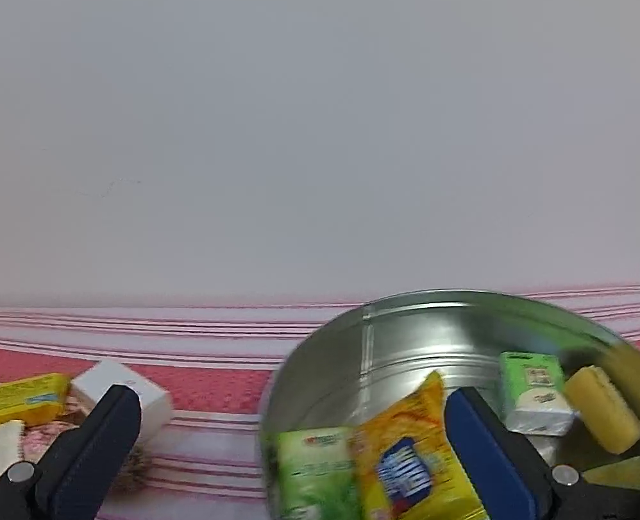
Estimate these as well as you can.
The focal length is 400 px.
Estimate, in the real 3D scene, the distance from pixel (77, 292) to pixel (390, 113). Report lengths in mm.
around 386 millimetres

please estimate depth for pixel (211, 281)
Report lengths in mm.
around 395 millimetres

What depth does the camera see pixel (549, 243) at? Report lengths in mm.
around 400 millimetres

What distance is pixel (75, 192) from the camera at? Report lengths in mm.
around 349 millimetres

